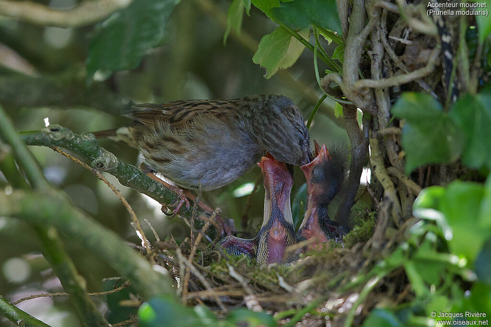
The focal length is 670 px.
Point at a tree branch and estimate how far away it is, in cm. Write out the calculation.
Pixel: (102, 161)
Endpoints: (22, 134), (190, 211)
Span in pixels = √((190 - 22)² + (211 - 134)²) = 185 px
True span ≈ 9.0 cm
Depth = focal length · true span / span in pixels = 670 · 9.0 / 185 = 32.6 cm
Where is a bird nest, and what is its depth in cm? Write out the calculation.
Pixel: (283, 284)
Endpoints: (153, 259), (406, 284)
Span in pixels = √((406 - 153)² + (284 - 259)²) = 254 px
True span ≈ 11.4 cm
Depth = focal length · true span / span in pixels = 670 · 11.4 / 254 = 30.1 cm
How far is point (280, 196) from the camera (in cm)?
39.0
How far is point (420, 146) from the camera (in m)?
0.25
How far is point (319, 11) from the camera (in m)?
0.30
